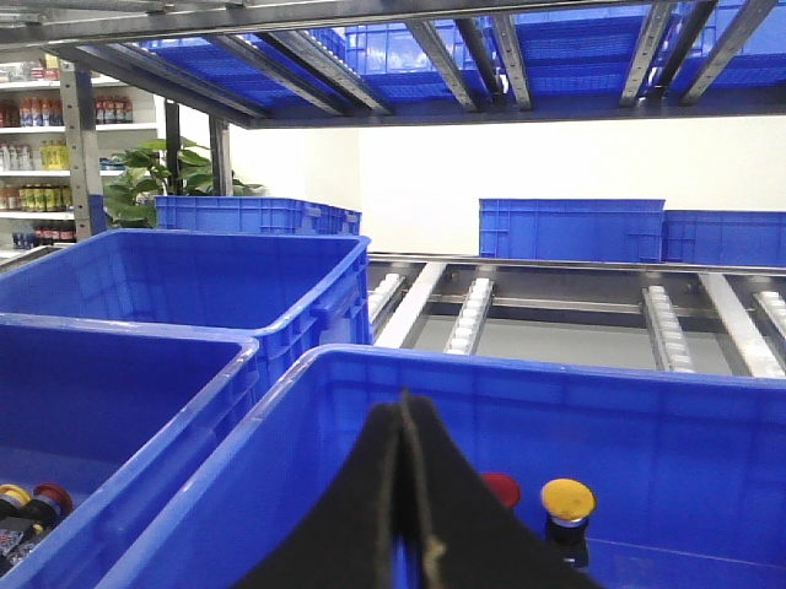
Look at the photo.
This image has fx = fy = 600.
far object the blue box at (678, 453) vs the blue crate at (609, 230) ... blue crate
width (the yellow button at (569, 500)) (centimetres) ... 3.9
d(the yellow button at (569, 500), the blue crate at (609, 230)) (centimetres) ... 109.0
